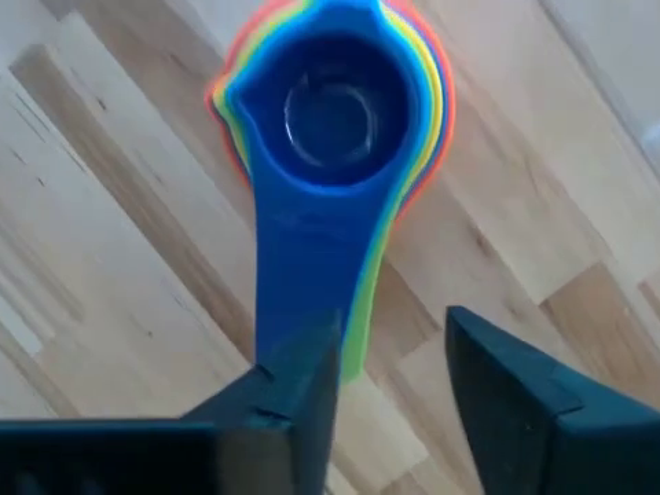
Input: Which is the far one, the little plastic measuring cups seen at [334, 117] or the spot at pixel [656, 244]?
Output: the spot at pixel [656, 244]
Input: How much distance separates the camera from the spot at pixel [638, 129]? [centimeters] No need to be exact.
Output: ~20 centimeters
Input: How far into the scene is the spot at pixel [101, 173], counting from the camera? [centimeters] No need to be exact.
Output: ~22 centimeters
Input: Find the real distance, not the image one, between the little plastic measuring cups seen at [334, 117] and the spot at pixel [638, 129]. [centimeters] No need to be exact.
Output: ~15 centimeters
